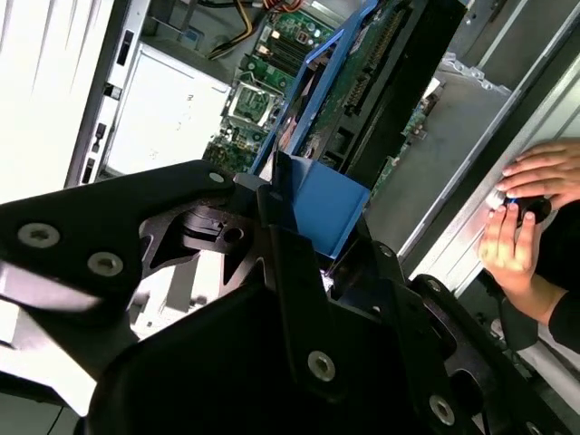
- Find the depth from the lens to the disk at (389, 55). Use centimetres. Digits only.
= 11.9
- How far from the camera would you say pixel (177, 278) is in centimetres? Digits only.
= 47.9
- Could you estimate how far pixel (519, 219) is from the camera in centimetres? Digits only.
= 54.2
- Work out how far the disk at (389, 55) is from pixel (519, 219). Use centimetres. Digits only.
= 53.2
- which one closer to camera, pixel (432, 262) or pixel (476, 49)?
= pixel (476, 49)
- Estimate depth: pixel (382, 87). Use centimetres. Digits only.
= 12.1
